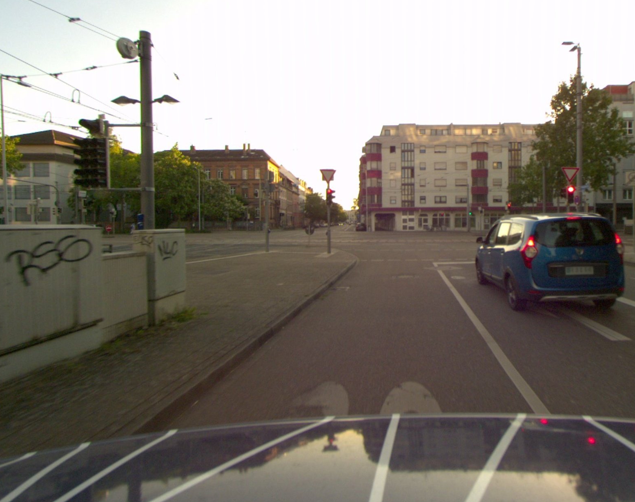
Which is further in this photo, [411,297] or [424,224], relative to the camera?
[424,224]

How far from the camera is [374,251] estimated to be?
67.1ft

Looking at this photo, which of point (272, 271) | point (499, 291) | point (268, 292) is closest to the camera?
point (499, 291)

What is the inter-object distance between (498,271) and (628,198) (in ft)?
213

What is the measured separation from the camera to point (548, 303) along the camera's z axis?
5.00m

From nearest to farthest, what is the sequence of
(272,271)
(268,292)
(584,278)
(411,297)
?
(584,278), (411,297), (268,292), (272,271)

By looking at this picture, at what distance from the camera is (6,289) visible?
3915 mm

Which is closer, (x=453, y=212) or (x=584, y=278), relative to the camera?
(x=584, y=278)

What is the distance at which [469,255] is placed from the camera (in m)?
17.2

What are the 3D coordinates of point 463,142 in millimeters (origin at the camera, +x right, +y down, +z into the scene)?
(23959, -17644, 56005)

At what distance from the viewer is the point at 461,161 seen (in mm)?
56477

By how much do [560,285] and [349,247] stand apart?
1823 cm

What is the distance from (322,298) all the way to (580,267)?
552cm

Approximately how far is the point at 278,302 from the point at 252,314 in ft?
3.58

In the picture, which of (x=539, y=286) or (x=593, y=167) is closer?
(x=539, y=286)

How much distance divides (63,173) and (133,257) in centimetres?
7939

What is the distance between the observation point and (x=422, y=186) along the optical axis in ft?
191

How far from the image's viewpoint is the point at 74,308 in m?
4.58

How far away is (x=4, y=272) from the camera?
3892mm

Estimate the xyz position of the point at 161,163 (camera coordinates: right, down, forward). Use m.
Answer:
(-21.53, -12.87, 59.85)

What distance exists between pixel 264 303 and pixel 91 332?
11.7 ft

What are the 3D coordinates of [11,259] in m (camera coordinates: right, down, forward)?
(-2.59, 0.06, 3.95)

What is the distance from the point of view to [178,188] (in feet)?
197
